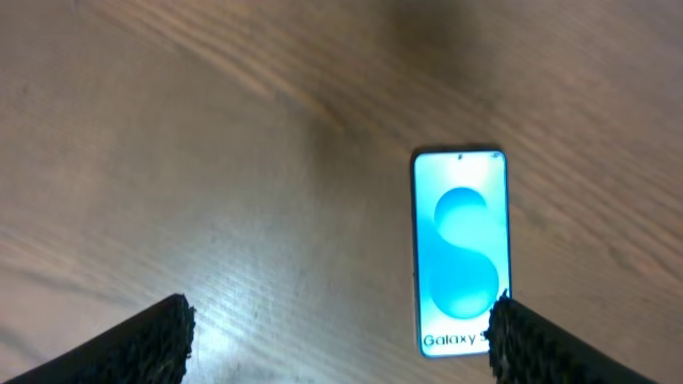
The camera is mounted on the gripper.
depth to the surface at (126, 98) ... 9.8 inches
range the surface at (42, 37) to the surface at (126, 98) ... 2.8 inches
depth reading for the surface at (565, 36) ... 11.0 inches
